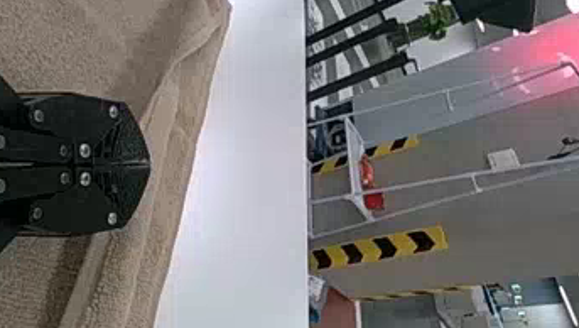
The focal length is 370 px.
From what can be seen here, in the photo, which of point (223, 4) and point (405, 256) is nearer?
point (223, 4)

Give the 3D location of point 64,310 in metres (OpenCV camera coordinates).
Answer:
(-0.107, 0.069, 0.168)

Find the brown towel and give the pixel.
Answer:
(95, 19)

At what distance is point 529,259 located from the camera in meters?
2.017

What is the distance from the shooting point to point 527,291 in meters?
12.130

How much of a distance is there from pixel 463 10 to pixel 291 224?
178.4 centimetres

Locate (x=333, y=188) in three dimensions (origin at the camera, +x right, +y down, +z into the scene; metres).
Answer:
(0.277, 0.156, 2.359)

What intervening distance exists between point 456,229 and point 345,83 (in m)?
0.985

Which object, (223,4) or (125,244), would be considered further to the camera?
(223,4)

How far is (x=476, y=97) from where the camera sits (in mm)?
2156

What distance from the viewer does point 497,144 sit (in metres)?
1.984

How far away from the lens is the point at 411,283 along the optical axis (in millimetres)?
2363

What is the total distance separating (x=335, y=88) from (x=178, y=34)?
76.93 inches

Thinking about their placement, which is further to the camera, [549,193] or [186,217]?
[549,193]

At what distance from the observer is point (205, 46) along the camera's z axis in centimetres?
33.7

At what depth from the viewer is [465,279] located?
2.261m

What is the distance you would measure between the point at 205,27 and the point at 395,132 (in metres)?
2.177

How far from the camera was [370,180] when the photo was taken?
200.5 centimetres
